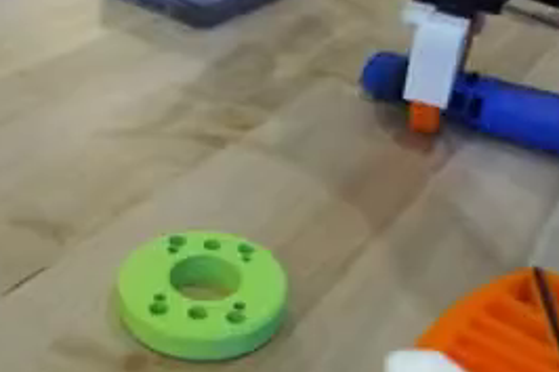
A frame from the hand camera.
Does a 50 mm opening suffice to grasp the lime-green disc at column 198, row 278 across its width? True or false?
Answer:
False.
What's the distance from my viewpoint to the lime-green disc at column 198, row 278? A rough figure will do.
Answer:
415 mm.
